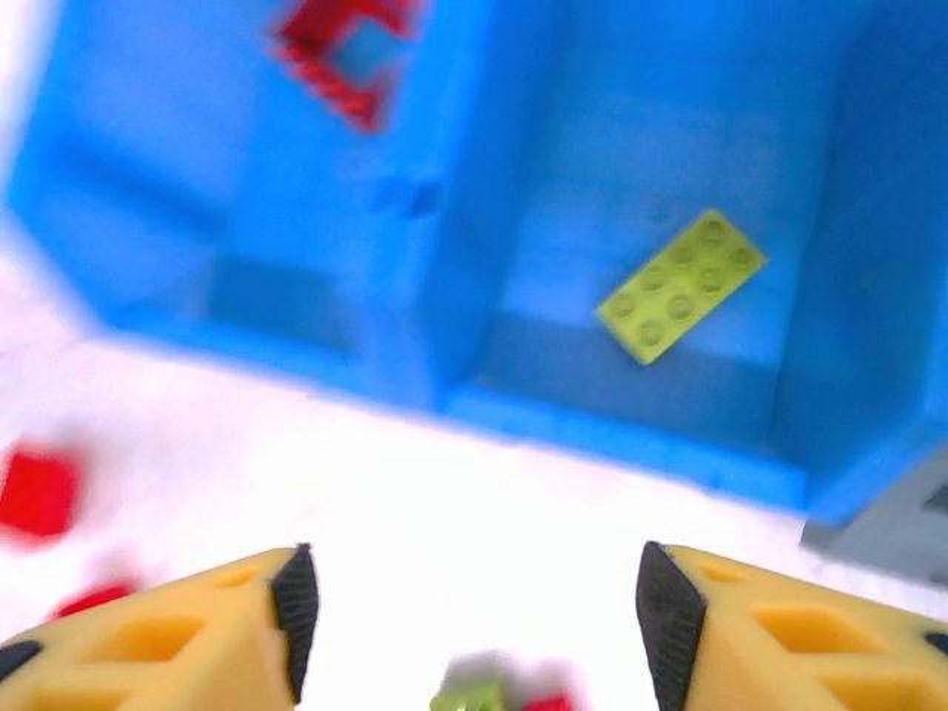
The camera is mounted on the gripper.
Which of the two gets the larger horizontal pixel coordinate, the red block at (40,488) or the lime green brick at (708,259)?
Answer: The lime green brick.
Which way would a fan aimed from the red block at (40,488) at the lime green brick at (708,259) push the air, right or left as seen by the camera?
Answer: Right.
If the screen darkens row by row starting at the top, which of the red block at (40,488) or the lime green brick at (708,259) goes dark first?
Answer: The lime green brick.
